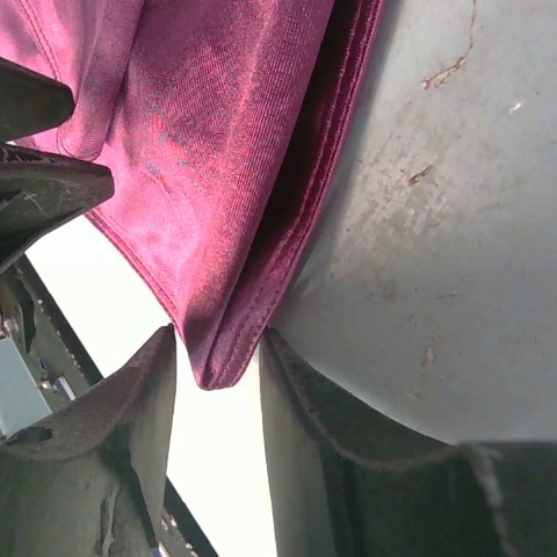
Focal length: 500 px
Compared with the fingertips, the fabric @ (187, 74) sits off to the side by 0.3 inches to the left.
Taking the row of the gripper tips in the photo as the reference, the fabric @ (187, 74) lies above it.
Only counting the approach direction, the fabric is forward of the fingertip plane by 1.8 inches.
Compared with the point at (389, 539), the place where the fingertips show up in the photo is higher.
